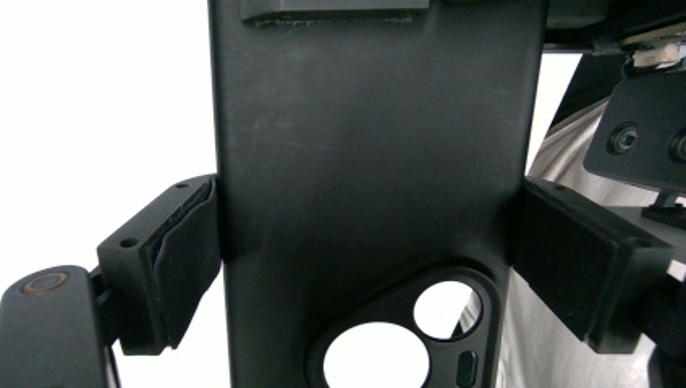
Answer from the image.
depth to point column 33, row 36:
0.161 m
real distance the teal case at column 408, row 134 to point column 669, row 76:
No teal case in this image
